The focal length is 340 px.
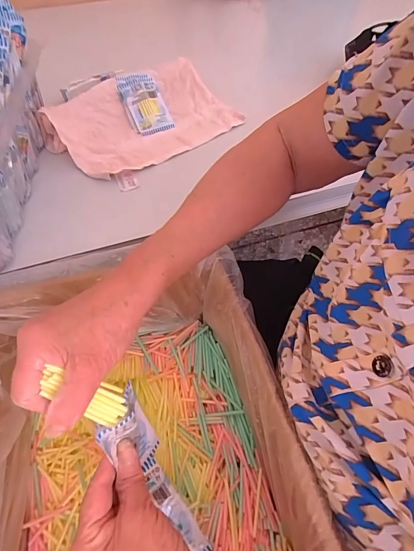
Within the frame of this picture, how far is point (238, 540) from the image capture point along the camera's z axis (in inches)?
14.77

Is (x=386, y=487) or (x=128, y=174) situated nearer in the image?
(x=386, y=487)

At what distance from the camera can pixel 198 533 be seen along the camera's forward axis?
1.223ft

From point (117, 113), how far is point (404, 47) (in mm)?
493

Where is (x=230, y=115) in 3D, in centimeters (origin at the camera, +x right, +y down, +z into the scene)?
(4.4, -29.9, 61.6)

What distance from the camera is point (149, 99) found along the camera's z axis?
0.600 m

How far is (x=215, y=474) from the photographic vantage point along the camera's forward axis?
0.412 m

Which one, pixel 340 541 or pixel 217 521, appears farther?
pixel 217 521

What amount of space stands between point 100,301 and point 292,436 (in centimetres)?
19.3

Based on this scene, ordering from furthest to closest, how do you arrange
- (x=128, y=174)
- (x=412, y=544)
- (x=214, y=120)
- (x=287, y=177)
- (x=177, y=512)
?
(x=214, y=120) > (x=128, y=174) > (x=177, y=512) > (x=287, y=177) > (x=412, y=544)

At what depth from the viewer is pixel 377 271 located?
244 millimetres

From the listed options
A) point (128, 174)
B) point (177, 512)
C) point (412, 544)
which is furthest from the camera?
point (128, 174)

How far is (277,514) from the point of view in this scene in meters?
0.388

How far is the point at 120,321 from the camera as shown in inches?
9.44

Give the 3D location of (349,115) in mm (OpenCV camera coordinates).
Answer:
(107, -122, 253)

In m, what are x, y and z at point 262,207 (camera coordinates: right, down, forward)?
(0.052, -0.065, 0.314)

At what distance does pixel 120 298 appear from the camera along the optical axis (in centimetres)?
24.1

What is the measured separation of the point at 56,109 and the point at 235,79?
1.068 meters

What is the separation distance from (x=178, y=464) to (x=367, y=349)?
273 mm

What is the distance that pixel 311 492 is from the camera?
0.270m

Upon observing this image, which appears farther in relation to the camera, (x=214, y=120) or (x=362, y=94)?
(x=214, y=120)

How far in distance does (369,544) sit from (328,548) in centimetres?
2.8

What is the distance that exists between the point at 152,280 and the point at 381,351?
0.175 metres
